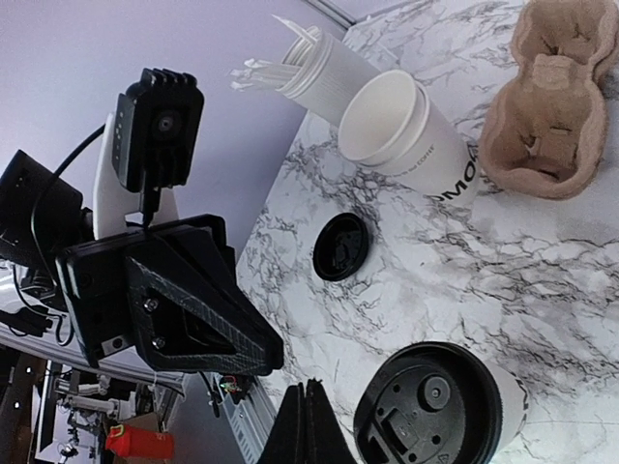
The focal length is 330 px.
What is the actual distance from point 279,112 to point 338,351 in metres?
0.542

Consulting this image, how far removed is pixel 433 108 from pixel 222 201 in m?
0.561

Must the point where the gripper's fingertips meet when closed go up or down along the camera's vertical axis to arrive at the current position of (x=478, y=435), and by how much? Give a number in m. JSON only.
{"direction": "down", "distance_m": 0.043}

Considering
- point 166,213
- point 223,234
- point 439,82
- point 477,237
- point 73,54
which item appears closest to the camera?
point 166,213

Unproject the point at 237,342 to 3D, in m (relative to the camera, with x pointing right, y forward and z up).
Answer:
(-0.024, 0.119, -0.043)

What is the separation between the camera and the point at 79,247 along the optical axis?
13.1 cm

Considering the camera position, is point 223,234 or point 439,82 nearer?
point 223,234

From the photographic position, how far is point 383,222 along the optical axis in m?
0.392

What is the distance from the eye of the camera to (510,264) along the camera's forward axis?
0.793ft

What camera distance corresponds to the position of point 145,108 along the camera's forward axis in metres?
0.119

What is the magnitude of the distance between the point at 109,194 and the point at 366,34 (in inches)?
25.18

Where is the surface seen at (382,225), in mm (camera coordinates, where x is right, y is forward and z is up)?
(97, 392, 4)

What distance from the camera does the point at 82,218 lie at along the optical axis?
191 mm

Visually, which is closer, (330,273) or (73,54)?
(330,273)

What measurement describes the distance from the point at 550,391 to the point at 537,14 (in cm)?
32.8

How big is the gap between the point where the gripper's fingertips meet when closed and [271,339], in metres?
0.029

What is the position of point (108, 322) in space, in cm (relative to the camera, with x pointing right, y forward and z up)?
(-9.6, 14.3, -4.6)

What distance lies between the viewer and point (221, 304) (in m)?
0.125

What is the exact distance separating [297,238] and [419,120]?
1.135 feet

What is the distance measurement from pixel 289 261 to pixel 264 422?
10.31 inches

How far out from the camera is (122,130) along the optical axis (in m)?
0.122

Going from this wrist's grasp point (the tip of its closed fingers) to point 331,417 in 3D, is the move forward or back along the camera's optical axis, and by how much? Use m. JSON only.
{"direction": "back", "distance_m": 0.020}

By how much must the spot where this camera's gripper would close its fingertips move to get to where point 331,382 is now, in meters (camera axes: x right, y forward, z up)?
(0.034, 0.273, -0.129)

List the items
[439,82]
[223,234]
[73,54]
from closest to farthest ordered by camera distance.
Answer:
[223,234] → [439,82] → [73,54]

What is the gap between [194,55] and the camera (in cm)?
61.5

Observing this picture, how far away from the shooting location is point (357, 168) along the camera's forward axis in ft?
1.560

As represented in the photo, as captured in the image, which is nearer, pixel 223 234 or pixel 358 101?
pixel 223 234
